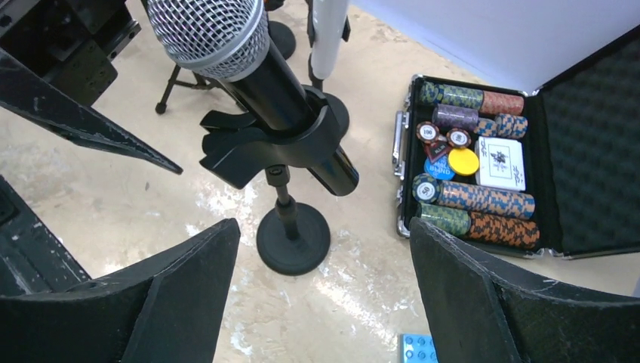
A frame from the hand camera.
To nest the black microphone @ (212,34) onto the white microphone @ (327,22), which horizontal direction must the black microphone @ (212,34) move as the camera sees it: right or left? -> right
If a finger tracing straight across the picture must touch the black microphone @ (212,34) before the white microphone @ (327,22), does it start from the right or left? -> left
